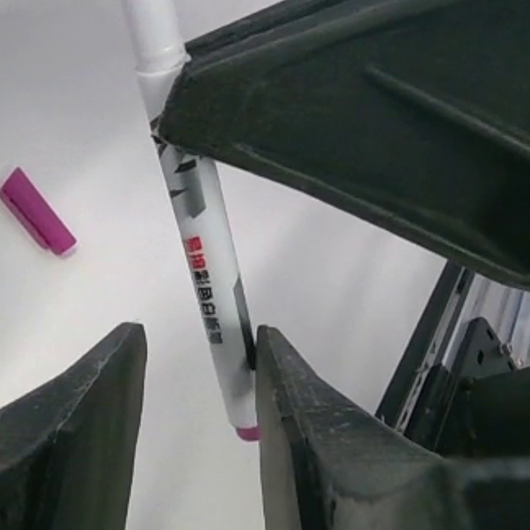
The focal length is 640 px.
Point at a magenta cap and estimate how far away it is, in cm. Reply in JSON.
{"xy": [38, 211], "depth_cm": 28.0}
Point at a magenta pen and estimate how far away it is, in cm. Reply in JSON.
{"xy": [202, 270], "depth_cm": 12.9}
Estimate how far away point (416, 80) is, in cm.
10.9
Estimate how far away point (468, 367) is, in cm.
48.6
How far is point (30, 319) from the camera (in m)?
0.268
